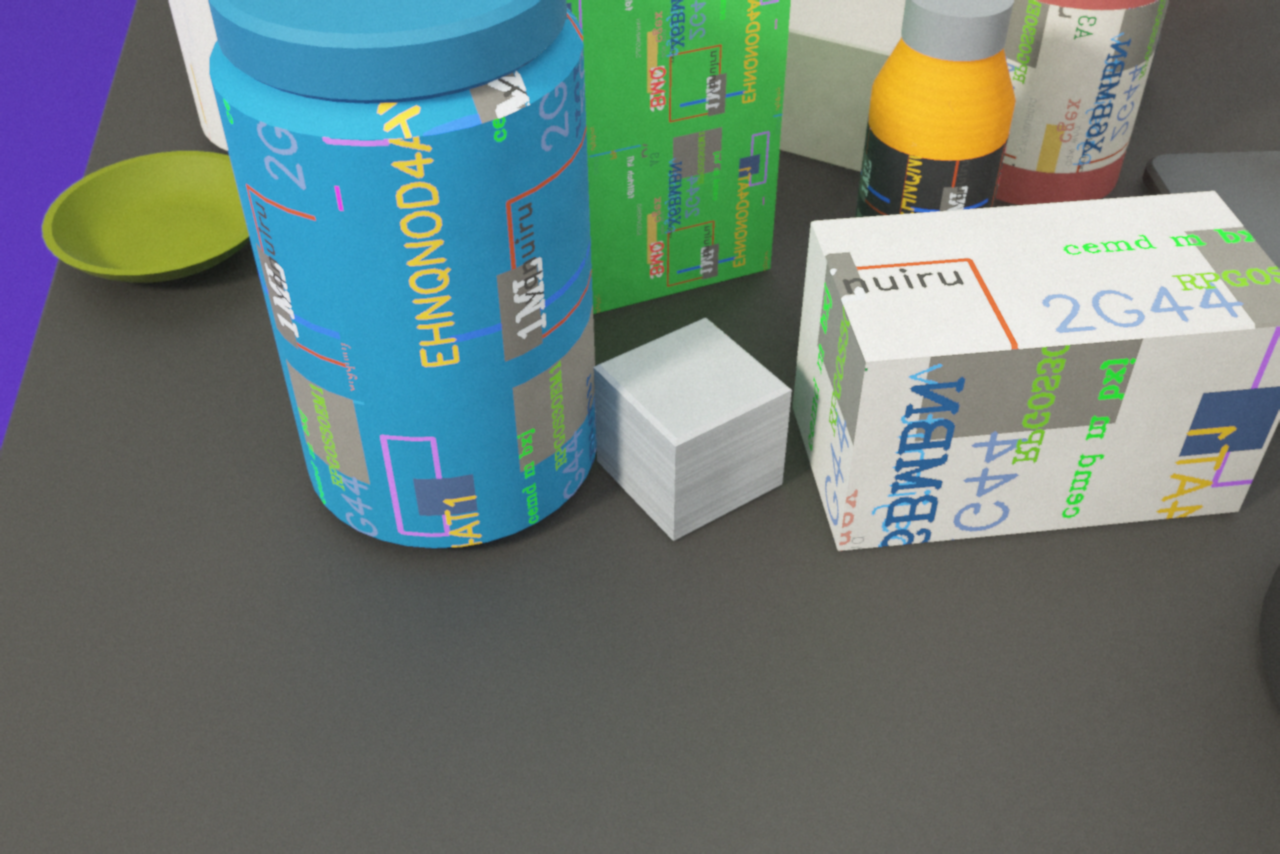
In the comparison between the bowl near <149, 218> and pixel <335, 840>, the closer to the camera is pixel <335, 840>.
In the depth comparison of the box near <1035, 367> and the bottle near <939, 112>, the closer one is the box.
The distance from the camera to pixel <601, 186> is 15.5 inches.
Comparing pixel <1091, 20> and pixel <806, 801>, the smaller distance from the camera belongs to pixel <806, 801>.
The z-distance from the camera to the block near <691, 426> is 13.0 inches.
